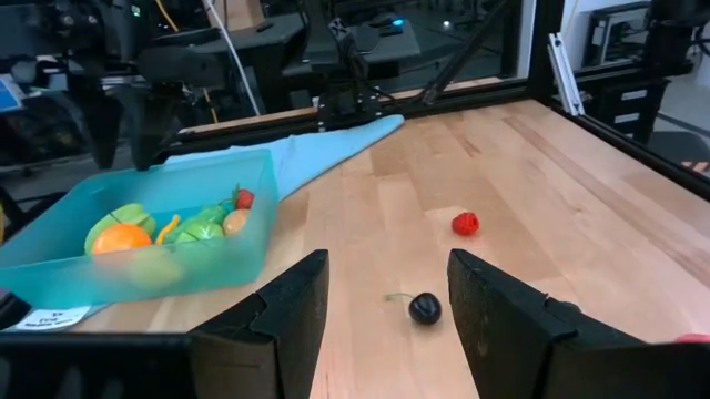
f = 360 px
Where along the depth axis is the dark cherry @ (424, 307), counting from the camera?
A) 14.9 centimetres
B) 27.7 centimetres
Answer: B
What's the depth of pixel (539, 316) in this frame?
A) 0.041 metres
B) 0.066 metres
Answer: B
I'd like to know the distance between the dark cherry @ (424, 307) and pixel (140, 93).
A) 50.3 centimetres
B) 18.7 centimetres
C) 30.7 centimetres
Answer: C
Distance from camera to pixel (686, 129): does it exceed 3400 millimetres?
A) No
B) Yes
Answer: A
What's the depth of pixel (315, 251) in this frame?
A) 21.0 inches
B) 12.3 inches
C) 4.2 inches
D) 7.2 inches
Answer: C
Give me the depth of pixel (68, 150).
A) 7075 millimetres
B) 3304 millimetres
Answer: B
